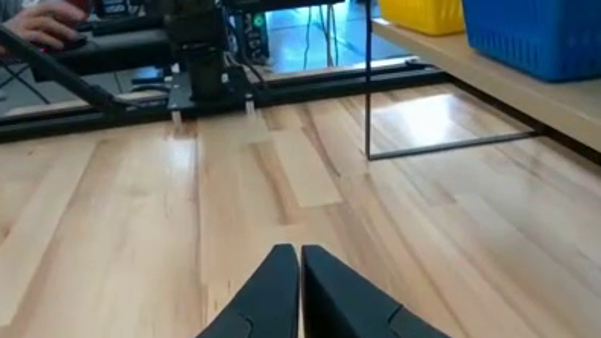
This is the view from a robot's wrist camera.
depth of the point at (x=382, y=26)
roughly 45.2cm
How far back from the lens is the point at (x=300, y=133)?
roughly 63.1cm
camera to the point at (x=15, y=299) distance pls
roughly 35.9cm
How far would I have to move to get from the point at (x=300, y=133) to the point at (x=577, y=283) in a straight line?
roughly 36.3cm
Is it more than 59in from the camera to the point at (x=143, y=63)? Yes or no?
no
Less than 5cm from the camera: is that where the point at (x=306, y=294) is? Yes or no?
no
